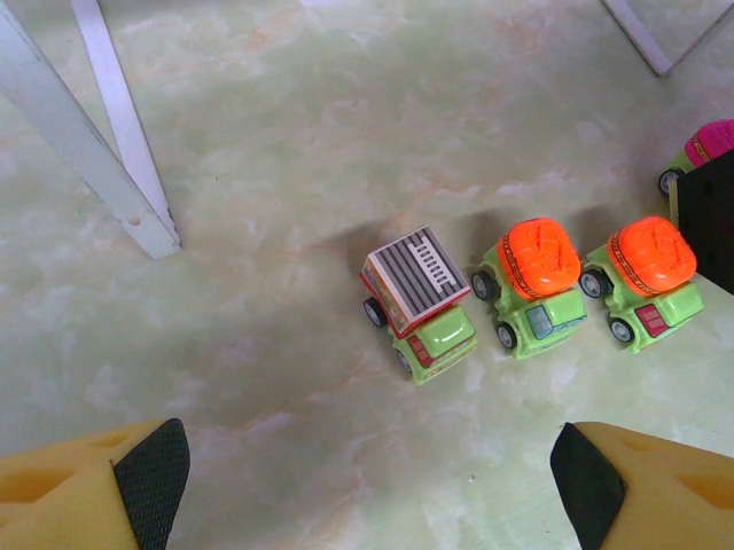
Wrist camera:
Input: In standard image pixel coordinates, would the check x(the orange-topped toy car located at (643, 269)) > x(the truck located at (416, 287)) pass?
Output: yes
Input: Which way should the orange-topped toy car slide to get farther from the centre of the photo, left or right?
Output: right
